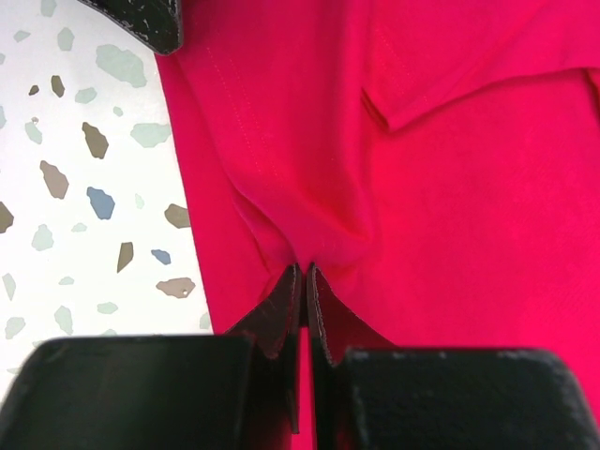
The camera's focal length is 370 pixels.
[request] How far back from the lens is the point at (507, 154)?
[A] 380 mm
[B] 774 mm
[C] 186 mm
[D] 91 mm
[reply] [C]
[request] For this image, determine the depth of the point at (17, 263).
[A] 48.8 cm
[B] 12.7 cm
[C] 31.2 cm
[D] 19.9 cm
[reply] [D]
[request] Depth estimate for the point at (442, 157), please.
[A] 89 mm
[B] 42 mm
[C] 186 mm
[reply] [C]
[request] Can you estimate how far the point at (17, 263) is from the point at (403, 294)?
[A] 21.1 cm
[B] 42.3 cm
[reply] [A]
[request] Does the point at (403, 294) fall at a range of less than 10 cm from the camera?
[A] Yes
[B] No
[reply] [B]
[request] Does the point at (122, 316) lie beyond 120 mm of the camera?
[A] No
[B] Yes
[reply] [B]
